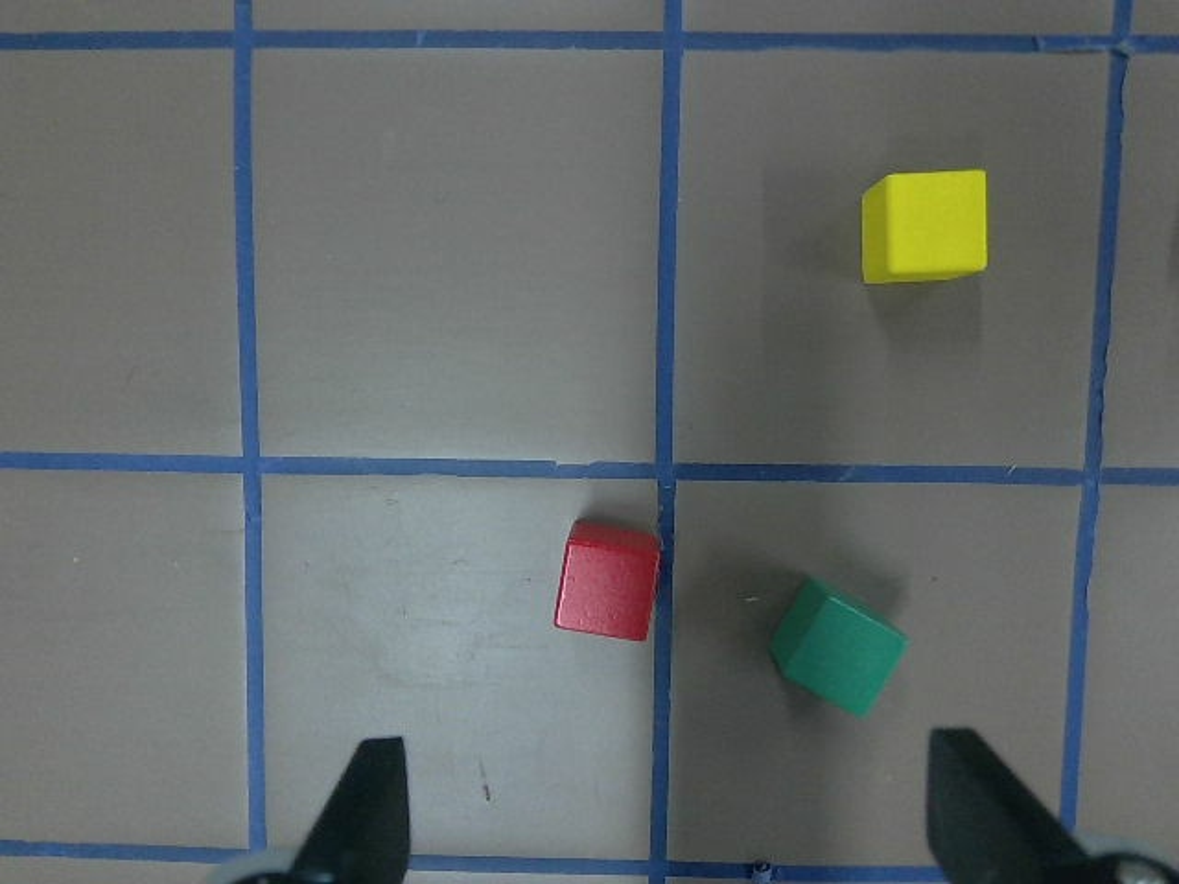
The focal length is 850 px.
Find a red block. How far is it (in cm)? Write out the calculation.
Pixel: (612, 562)
Edges: (600, 635), (617, 529)
Size in the image = √((617 − 600)² + (635 − 529)²) = 107 px
Actual size ≈ 5.8 cm
Depth = focal length × actual size / size in the image = 850 × 5.8 / 107 = 46.1 cm
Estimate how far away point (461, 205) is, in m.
0.479
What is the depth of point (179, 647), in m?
0.503
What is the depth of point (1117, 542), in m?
0.487
